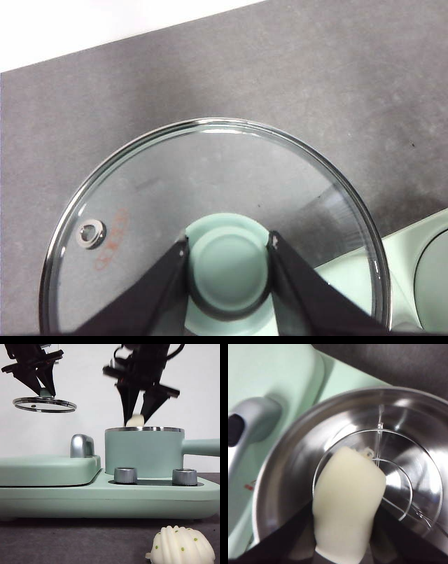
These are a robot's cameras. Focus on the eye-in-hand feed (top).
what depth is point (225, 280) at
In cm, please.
10.2 cm.
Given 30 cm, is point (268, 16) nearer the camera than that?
No.
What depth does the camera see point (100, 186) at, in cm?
15.0 cm.
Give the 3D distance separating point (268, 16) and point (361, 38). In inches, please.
5.6 in.
